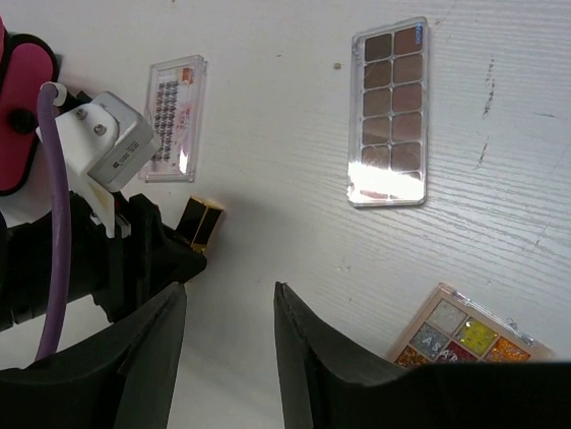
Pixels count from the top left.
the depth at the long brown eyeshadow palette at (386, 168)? Close to 28.3 cm.
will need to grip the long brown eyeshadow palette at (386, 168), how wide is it I'd say 5.3 cm.
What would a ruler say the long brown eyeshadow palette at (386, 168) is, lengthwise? My estimate is 13.1 cm.
